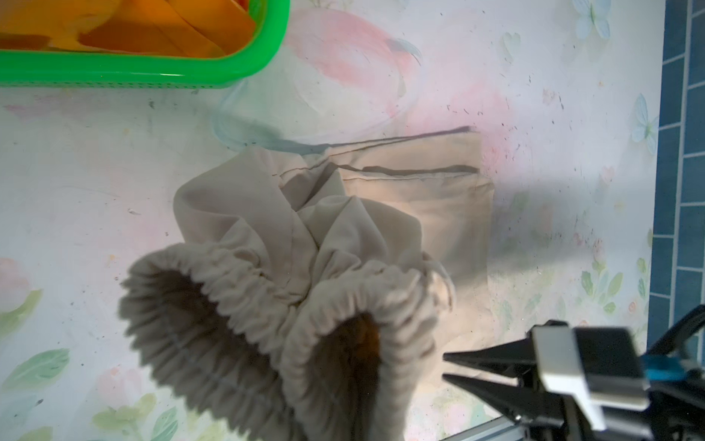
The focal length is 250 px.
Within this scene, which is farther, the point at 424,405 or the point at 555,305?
the point at 555,305

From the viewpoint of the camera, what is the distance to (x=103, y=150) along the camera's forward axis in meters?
0.235

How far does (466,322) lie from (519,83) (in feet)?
1.201

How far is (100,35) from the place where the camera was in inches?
7.46

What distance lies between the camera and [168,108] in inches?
10.02

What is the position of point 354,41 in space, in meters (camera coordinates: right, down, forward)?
(0.001, -0.204, 0.328)

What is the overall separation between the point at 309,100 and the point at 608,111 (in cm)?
58.1

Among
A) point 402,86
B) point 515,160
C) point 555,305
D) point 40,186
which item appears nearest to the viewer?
point 40,186

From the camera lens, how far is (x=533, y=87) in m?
0.445

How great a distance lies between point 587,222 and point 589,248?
4.9 cm

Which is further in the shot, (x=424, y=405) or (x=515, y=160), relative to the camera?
(x=515, y=160)

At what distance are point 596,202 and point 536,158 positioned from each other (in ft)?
0.602

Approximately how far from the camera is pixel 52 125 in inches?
8.73

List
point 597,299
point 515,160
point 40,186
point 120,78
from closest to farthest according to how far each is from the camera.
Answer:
point 120,78 → point 40,186 → point 515,160 → point 597,299

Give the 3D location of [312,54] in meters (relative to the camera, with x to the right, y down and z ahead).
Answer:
(-0.048, -0.180, 0.309)

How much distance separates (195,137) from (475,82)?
0.386 metres

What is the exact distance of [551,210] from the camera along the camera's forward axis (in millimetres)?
470

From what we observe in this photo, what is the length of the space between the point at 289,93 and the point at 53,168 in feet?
0.757

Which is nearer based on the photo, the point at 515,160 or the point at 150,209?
the point at 150,209

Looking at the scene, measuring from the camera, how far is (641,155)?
56.6cm

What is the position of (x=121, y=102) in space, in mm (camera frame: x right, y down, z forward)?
(-221, -105, 240)

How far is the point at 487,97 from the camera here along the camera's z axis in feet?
1.345

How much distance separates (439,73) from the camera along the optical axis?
14.78 inches
